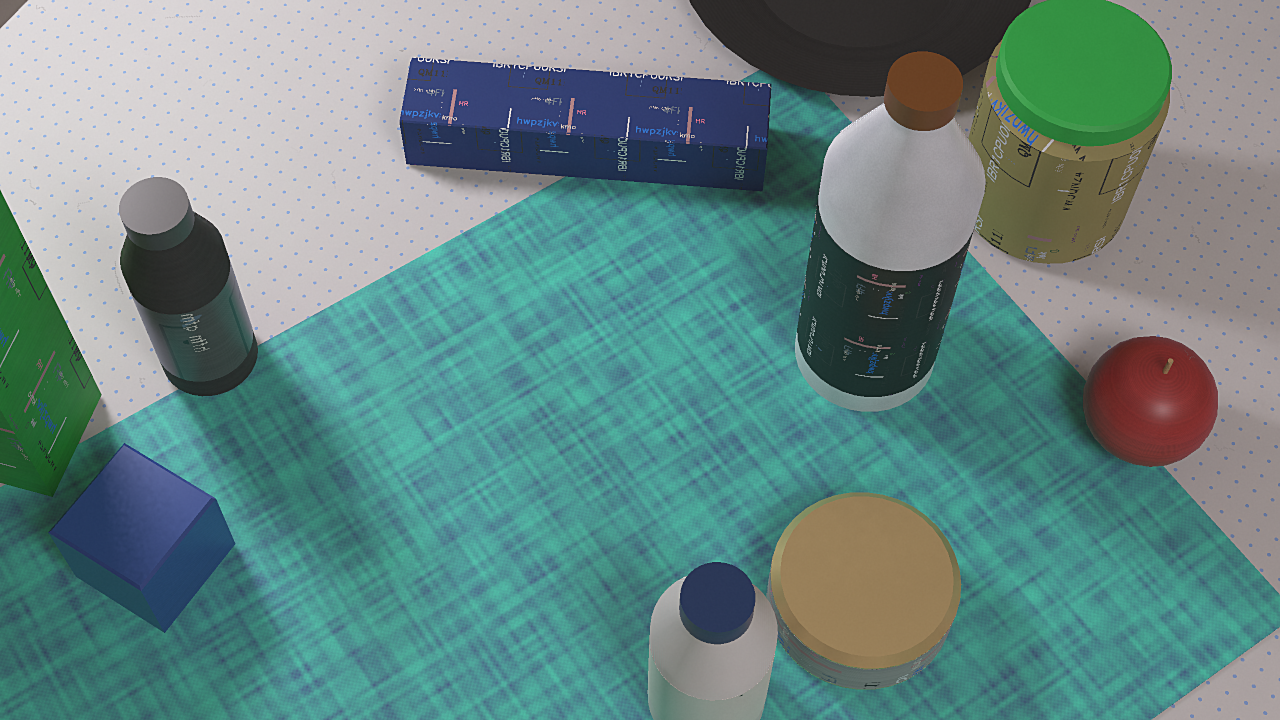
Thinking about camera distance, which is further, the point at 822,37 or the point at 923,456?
the point at 822,37

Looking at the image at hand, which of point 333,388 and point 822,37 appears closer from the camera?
point 333,388

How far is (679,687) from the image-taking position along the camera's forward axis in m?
0.78

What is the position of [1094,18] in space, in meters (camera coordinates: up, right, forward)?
(0.162, 0.215, 0.904)

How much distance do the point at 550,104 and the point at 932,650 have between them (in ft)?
1.11

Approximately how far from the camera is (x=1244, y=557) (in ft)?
2.93

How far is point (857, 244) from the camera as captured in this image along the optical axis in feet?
2.66

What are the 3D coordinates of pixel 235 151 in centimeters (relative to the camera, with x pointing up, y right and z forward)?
(10.9, -21.2, 100.2)

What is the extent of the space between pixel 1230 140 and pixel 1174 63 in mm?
56

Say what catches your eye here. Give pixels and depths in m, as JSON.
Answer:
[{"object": "box", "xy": [586, 124], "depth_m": 0.964}, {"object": "cube", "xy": [143, 537], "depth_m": 0.835}]

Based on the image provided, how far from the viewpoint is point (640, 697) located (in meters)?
0.86

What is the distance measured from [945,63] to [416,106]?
313 millimetres

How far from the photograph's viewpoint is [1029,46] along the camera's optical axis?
89.6 cm

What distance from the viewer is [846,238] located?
81.3 centimetres

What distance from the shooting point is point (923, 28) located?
3.415ft

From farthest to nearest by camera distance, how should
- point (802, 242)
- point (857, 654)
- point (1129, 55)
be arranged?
point (802, 242), point (1129, 55), point (857, 654)

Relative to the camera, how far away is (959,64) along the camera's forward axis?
1015 mm

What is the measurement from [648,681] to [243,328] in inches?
10.17
